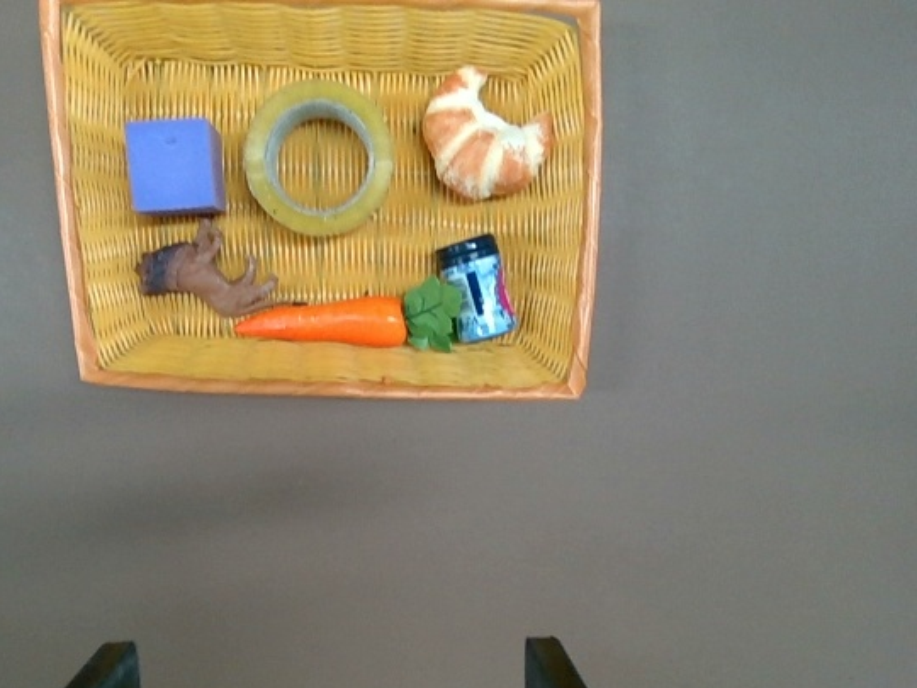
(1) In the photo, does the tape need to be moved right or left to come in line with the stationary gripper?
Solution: right
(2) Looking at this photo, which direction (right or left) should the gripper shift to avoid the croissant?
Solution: left
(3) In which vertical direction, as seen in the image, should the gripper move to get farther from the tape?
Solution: down
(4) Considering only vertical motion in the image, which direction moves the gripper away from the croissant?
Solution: down
